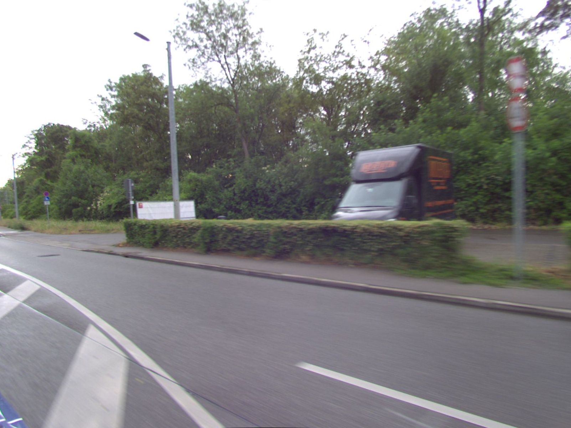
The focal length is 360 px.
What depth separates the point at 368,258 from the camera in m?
8.23

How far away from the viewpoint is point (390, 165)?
10145mm

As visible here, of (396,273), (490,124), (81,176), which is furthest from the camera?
(81,176)

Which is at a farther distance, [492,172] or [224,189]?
[224,189]

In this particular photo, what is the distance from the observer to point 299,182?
2588 cm

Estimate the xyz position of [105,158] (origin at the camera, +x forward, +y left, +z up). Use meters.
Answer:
(53.46, 27.70, 8.35)

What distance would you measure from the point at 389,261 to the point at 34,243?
72.1 ft

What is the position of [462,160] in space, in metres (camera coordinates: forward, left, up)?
(17.67, -8.53, 2.52)

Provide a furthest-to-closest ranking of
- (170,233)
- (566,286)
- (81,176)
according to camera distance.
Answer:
(81,176), (170,233), (566,286)

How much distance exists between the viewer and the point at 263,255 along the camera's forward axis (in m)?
10.2

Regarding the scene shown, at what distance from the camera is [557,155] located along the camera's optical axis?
54.7 feet

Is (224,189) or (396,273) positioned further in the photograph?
(224,189)

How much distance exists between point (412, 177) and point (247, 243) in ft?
16.8

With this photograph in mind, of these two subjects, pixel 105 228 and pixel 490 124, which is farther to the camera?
pixel 105 228

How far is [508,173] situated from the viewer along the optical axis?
16.9m

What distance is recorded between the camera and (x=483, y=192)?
58.2ft

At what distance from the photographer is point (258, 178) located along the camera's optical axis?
2605cm

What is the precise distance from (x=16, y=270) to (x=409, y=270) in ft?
35.1

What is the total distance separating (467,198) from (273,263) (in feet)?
44.1

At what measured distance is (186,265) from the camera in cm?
996

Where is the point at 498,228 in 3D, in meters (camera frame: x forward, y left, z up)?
(17.12, -9.92, -0.65)

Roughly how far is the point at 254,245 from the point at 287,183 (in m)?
16.3

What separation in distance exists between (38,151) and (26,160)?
7.08m
